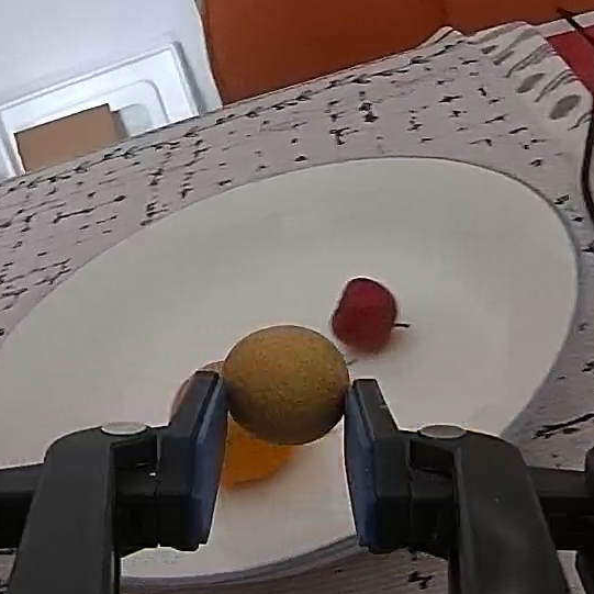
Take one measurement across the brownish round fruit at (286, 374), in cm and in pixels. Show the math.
Actual size ≈ 2.0 cm
Edge pixels: (286, 325), (286, 445)
Size in pixels = 445 - 325 = 120 px
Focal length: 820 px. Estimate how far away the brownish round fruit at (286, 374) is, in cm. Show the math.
Distance from the camera = focal length × actual size / size in pixels = 820 × 2.0 / 120 = 13.7 cm
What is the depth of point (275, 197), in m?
0.34
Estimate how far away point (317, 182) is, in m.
0.34
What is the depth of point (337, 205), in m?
0.33
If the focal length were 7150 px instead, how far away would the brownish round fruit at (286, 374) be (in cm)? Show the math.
Distance from the camera = focal length × actual size / size in pixels = 7150 × 2.0 / 120 = 119.2 cm
